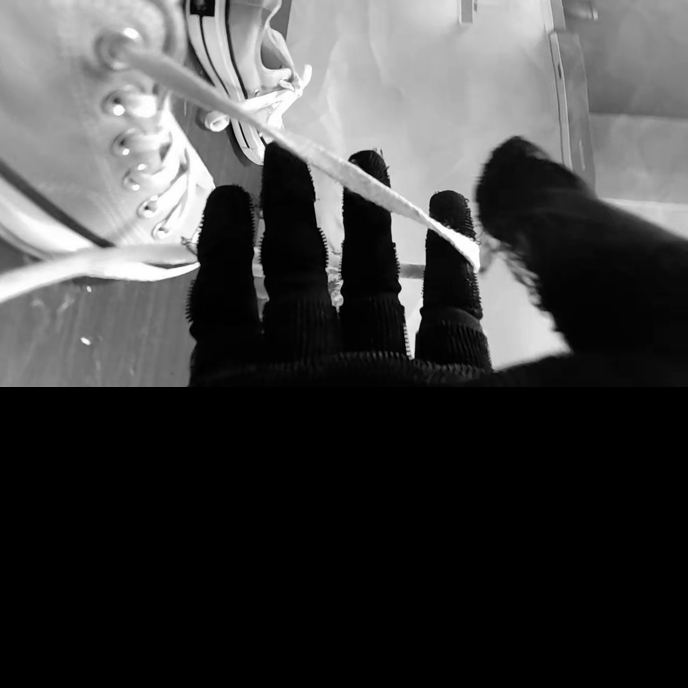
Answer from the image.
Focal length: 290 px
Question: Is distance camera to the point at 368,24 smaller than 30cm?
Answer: no

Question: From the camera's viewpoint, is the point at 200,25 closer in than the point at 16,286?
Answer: no

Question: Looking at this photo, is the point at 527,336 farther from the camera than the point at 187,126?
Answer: yes

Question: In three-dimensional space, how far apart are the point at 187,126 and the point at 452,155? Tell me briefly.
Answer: The vector from the point at 187,126 to the point at 452,155 has a length of 45cm.

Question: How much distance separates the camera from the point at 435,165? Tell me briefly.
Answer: The point at 435,165 appears at a camera distance of 54cm.

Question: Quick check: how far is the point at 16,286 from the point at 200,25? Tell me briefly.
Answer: The 3D distance between the point at 16,286 and the point at 200,25 comes to 20cm.

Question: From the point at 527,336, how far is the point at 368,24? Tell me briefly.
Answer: A string stretched from the point at 527,336 to the point at 368,24 would measure 62cm.

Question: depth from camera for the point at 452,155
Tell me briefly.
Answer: Relative to the camera, the point at 452,155 sits at a depth of 54cm.

